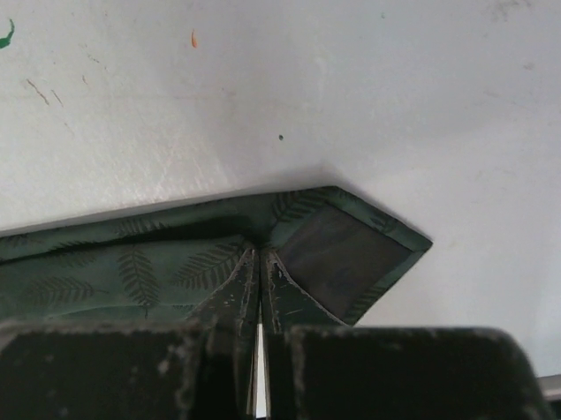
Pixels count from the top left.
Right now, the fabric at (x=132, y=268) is 5.9 cm from the gripper tips.
